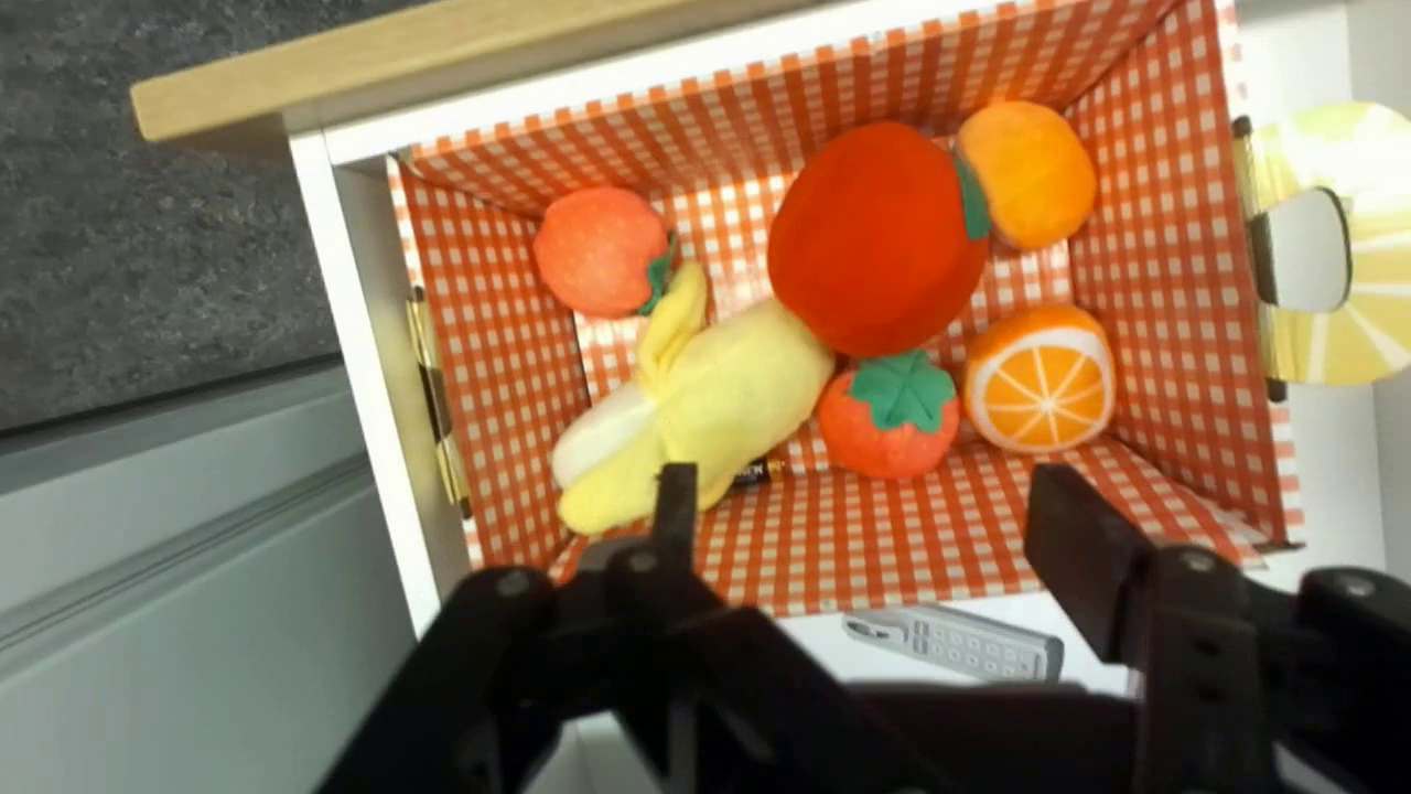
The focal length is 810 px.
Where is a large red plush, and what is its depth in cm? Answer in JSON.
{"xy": [874, 249], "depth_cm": 27.0}
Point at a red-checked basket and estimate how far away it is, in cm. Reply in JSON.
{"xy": [825, 542], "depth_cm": 30.5}
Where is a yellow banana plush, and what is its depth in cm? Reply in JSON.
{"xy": [718, 398], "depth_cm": 30.7}
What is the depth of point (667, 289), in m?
0.336
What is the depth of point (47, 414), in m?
1.307
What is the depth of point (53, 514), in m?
0.290
